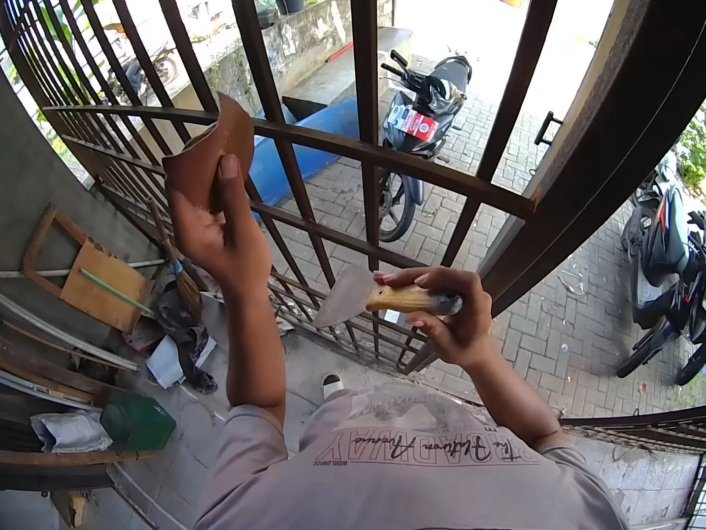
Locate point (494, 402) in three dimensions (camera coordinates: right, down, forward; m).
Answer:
(0.183, 0.182, 0.339)

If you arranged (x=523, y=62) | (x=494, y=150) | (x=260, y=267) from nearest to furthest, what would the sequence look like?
(x=523, y=62)
(x=494, y=150)
(x=260, y=267)

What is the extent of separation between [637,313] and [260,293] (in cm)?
230.4

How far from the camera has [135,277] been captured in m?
1.455

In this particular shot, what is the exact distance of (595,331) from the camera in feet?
5.143

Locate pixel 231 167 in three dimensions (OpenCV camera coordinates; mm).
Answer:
(-94, -73, 210)

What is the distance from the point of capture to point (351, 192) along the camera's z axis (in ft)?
7.144

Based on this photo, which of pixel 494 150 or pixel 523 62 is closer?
pixel 523 62

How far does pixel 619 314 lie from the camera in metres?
1.616

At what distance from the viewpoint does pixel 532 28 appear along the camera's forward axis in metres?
0.114

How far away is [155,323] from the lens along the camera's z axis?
1418mm

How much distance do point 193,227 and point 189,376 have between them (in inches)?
59.74

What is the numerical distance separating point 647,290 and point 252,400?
245.0cm

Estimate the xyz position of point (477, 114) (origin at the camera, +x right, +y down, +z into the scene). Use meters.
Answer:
(1.300, -1.596, 2.735)

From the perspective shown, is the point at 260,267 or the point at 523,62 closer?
the point at 523,62

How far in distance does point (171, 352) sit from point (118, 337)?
442mm

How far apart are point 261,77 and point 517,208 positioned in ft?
0.897

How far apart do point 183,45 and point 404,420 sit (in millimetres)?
506

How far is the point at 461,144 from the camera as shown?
2.421 metres

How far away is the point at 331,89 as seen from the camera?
2.168 m

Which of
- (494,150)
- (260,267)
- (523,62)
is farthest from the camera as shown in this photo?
(260,267)

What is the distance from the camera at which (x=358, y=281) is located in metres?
0.363
